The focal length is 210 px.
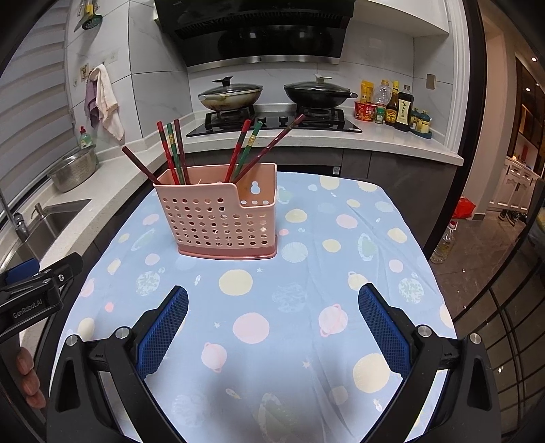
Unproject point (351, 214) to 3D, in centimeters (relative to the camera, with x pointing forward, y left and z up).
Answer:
(44.5, -17.0, 3.2)

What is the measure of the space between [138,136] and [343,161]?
0.862 meters

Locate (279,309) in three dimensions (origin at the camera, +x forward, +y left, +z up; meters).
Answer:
(0.283, -0.007, -0.114)

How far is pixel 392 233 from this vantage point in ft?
1.296

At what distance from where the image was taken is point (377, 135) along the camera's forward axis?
76.5 centimetres

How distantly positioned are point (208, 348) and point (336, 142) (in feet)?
2.434

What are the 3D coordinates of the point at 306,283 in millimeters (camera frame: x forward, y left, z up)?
(316, -50, -83)

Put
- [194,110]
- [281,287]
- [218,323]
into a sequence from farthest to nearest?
[194,110]
[281,287]
[218,323]

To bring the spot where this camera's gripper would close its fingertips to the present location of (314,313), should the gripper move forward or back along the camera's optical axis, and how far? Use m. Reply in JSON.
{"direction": "forward", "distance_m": 0.146}

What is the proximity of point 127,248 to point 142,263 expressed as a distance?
0.219 ft

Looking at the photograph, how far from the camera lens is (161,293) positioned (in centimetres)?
29.9

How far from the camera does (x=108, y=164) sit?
698mm

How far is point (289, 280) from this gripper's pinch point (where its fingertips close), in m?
0.198

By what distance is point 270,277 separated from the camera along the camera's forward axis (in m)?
0.326

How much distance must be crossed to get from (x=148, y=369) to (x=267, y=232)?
11.00 inches

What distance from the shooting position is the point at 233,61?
2.969 feet

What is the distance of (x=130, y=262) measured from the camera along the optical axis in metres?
0.342

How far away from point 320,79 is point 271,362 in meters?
1.037

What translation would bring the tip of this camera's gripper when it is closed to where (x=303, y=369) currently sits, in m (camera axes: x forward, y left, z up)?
(0.086, -0.035, -0.134)

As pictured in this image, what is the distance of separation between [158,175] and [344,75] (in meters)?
1.152

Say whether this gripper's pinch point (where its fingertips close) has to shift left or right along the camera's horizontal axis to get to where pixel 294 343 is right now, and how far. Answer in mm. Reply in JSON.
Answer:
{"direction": "right", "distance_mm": 25}

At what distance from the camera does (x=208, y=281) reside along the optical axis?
32.0cm

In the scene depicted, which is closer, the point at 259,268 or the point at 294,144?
the point at 259,268

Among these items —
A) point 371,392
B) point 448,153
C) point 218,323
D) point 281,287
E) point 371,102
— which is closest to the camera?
point 371,392

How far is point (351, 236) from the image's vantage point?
0.392 m

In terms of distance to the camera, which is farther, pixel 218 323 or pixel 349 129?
pixel 349 129

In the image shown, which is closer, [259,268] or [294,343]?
[294,343]
